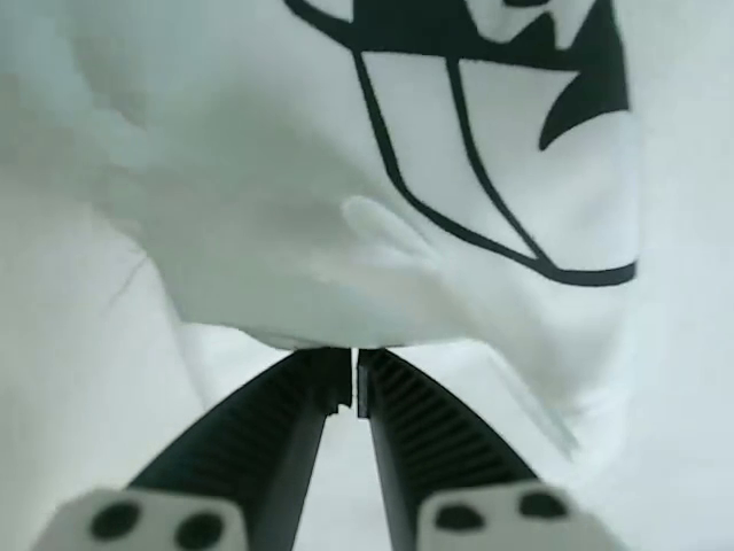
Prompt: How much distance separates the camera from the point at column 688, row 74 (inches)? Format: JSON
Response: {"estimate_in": 4.7}

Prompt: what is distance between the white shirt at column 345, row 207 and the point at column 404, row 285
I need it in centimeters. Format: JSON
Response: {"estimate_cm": 2.7}

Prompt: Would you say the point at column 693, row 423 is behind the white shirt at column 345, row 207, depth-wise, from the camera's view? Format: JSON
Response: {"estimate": true}

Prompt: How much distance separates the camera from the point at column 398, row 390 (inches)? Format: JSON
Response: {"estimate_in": 4.4}

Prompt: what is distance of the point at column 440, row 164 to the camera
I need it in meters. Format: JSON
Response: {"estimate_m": 0.127}

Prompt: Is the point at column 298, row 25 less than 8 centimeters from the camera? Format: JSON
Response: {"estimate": false}

